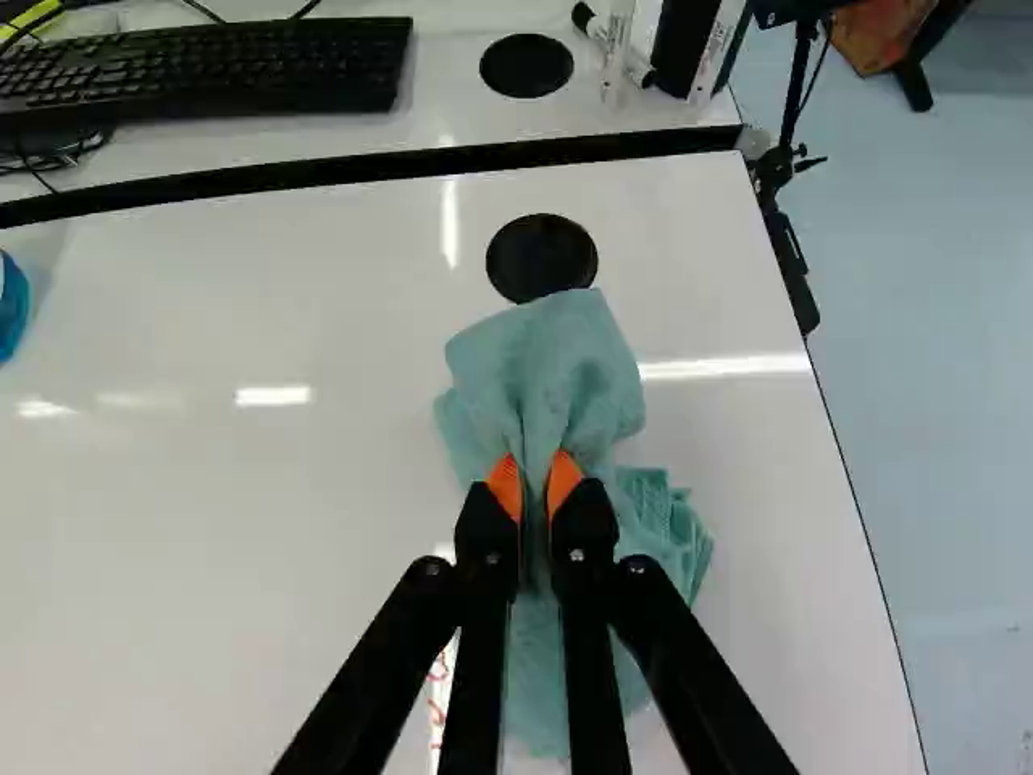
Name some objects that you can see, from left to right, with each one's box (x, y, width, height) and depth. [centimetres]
- black keyboard: [0, 18, 412, 116], 34.3 cm
- black round disc: [479, 34, 94, 64], 37.1 cm
- black round disc: [486, 213, 113, 91], 31.2 cm
- marker pen: [571, 2, 84, 87], 37.4 cm
- black tripod: [754, 16, 72, 320], 80.0 cm

